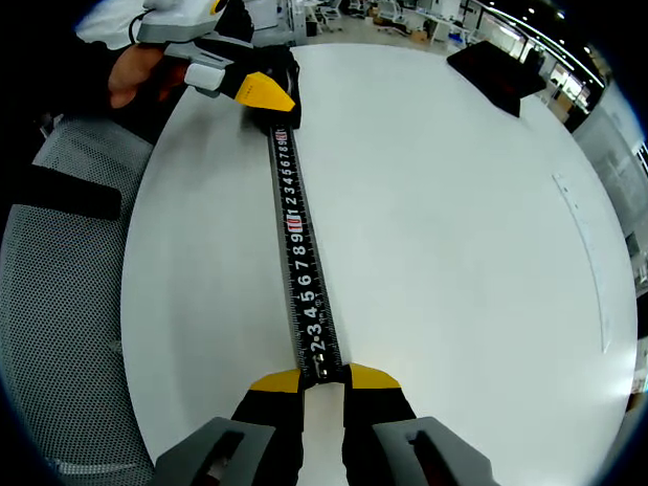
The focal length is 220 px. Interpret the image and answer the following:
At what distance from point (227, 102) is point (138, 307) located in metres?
0.258

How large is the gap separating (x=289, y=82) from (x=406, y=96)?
144 millimetres

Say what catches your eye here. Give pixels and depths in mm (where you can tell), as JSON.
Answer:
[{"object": "numbered blade", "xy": [299, 251], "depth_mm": 132}, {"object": "mesh chair", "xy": [60, 263]}]

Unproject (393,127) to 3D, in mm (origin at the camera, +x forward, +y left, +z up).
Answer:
(192, -68, 116)

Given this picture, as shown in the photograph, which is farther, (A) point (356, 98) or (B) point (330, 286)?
(A) point (356, 98)

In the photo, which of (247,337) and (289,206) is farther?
(289,206)

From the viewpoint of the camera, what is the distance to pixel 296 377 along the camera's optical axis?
0.281 feet

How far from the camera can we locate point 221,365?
4.75 inches

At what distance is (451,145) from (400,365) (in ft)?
0.676

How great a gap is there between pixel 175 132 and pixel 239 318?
0.255m

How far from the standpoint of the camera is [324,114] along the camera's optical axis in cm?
20.1

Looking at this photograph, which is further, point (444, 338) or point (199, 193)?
point (199, 193)

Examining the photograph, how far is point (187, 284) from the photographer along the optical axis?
142mm

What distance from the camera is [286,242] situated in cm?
13.4

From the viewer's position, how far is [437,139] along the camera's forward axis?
7.31 inches

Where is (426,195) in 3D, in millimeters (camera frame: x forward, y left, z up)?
(161, -81, 39)

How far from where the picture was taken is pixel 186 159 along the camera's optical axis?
0.191 metres

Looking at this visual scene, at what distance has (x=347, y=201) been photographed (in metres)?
0.161
